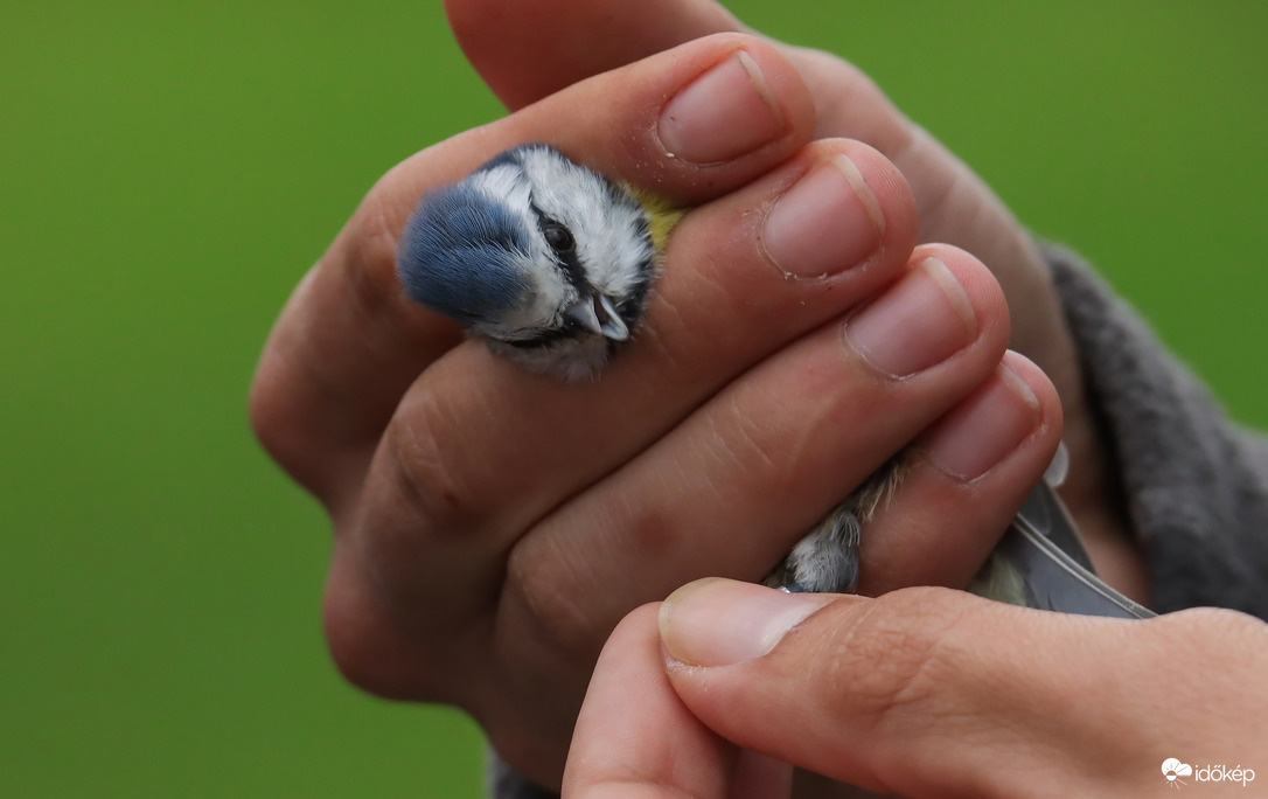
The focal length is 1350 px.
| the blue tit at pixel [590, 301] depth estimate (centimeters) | 12.7 |
